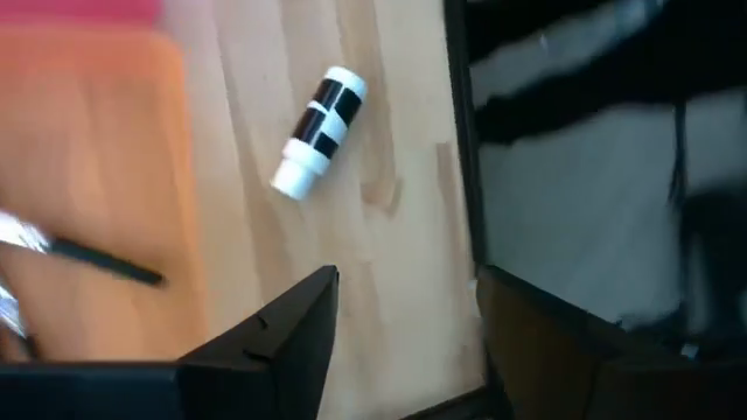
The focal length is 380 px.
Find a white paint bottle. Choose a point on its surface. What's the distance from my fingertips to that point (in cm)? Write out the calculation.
Where the fingertips would meet: at (411, 279), depth ≈ 11.0 cm
White paint bottle: at (320, 132), depth ≈ 26.3 cm
Forward = object depth − fingertip depth = 26.3 − 11.0 = 15.3 cm
Right of the fingertips ≈ -4.9 cm
Down from the fingertips ≈ -7.5 cm
Straight-line distance = √(forward² + right² + down²) = √(15.3² + (-4.9)² + (-7.5)²) = 17.7 cm
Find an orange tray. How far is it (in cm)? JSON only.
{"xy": [97, 181], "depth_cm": 24.4}
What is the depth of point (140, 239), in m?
0.26
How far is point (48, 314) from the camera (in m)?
0.24
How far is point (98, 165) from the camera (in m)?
0.24
